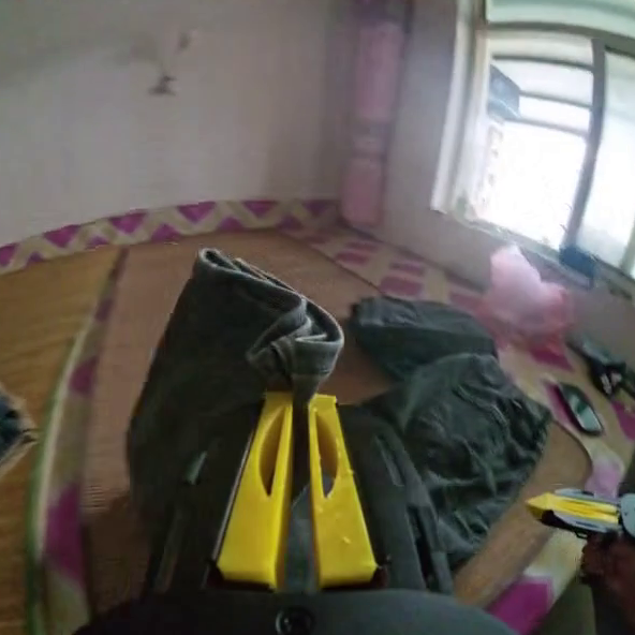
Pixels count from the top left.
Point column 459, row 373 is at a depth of 0.650 m.
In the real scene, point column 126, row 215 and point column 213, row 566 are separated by 2.109 m, point to point.
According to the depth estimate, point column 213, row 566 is 0.050 m from the camera.
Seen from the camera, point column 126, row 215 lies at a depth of 1.658 m.
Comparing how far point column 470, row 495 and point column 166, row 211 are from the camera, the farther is point column 166, row 211.
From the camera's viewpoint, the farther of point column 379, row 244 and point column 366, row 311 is point column 379, row 244.
